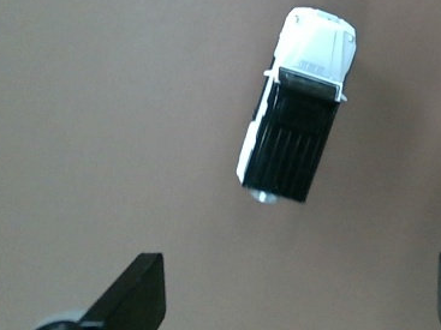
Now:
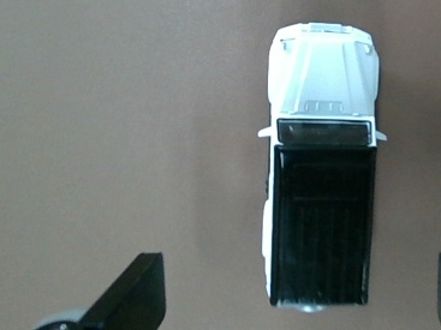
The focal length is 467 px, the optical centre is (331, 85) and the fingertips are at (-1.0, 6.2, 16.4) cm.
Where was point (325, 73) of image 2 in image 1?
[318, 46]
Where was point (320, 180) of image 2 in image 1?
[298, 112]
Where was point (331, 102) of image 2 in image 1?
[317, 66]
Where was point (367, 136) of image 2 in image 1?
[335, 94]
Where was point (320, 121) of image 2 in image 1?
[306, 77]
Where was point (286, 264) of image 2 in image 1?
[260, 161]
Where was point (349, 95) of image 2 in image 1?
[330, 65]
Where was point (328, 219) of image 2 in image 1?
[296, 139]
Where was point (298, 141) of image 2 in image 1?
[290, 84]
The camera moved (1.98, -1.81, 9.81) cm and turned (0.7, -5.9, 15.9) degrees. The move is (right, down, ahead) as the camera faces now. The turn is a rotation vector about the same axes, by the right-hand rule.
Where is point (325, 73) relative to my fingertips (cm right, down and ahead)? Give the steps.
Same point in image 1: (318, 46)
Lens distortion: small
Corrected for the turn = (318, 46) rotated by (-0.7, 5.9, -15.9) degrees = (356, 50)
Shift in x = 356 - 325 = 31 px
Pixels from centre = 356 - 331 = 25 px
Depth = (focal length * move right - pixels from centre * move ahead) / shift = (467 * 1.98 - 25 * 9.81) / 31 = (924.66 - 245.25) / 31 = 679.41 / 31 = 21.9 cm
Right of the camera = (x - centre x) * depth / focal length = (325 - 331) * 21.9 / 467 = -0.3 cm
Down from the camera = (y - centre y) * depth / focal length = (73 - 85) * 21.9 / 467 = -0.6 cm
From the fingertips = (right, down, depth) - fingertips = (-0.3, -0.6, 21.9) - (-1.0, 6.2, 16.4) = (0.7, -6.8, 5.5) cm
Is that point where the fingertips would close? no
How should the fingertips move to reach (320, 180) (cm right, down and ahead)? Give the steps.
Same point in image 1: (298, 112)
Lens distortion: small
Corrected for the turn = (298, 112) rotated by (-0.7, 5.9, -15.9) degrees = (355, 119)
Shift in y = 119 - 180 = -61 px
Pixels from centre = 119 - 85 = 34 px
Depth = (focal length * move down - pixels from centre * move ahead) / shift = (467 * (-1.81) - 34 * 9.81) / (-61) = (-845.27 - 333.54) / (-61) = -1178.81 / (-61) = 19.3 cm
Right of the camera = (x - centre x) * depth / focal length = (320 - 331) * 19.3 / 467 = -0.5 cm
Down from the camera = (y - centre y) * depth / focal length = (180 - 85) * 19.3 / 467 = 3.9 cm
From the fingertips = (right, down, depth) - fingertips = (-0.5, 3.9, 19.3) - (-1.0, 6.2, 16.4) = (0.5, -2.3, 2.9) cm
Is that point where the fingertips would close? no
